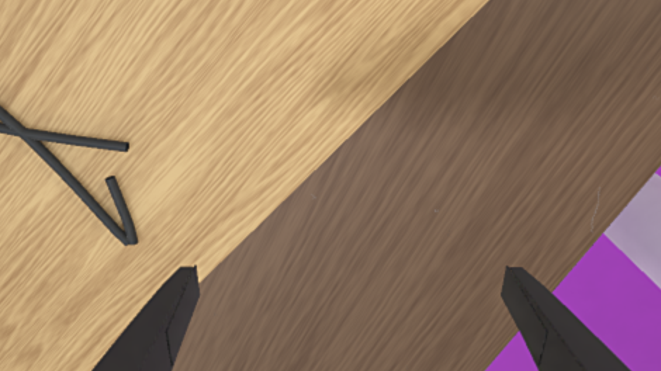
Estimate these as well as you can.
With the gripper as reference, the point at (x=533, y=14) sits to the right.
The distance from the fingertips to the point at (x=229, y=99) is 16.9 cm.
In the gripper's forward direction, the gap from the tips to the point at (x=533, y=14) measures 15.2 cm.
